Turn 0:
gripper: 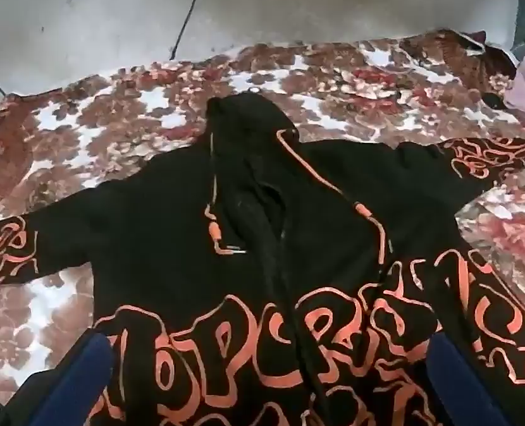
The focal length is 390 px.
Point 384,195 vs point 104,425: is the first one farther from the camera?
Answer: Yes
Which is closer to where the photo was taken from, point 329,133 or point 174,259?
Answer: Point 174,259
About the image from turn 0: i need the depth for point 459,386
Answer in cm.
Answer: Roughly 8.6 cm
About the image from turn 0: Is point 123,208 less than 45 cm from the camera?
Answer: No
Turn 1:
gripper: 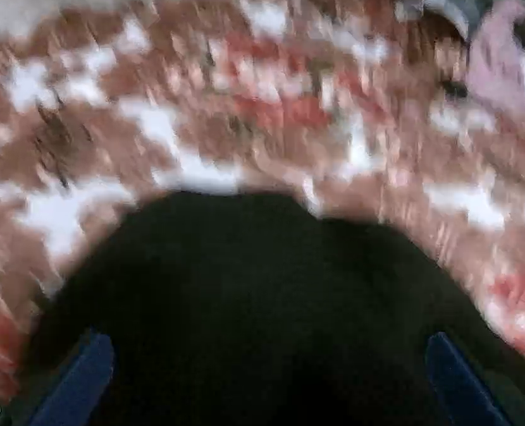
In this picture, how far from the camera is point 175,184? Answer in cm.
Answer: Roughly 40.5 cm
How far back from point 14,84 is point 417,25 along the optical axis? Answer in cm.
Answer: Roughly 34.1 cm
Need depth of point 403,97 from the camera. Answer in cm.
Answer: Roughly 64.5 cm
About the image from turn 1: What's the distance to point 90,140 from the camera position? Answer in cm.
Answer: Roughly 44.9 cm
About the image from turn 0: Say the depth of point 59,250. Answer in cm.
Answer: Roughly 55.6 cm
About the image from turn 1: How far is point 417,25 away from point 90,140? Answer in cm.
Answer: Roughly 81.2 cm
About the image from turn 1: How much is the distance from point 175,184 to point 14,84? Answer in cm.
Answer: Roughly 36.1 cm
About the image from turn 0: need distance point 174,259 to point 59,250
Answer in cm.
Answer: Roughly 20.0 cm
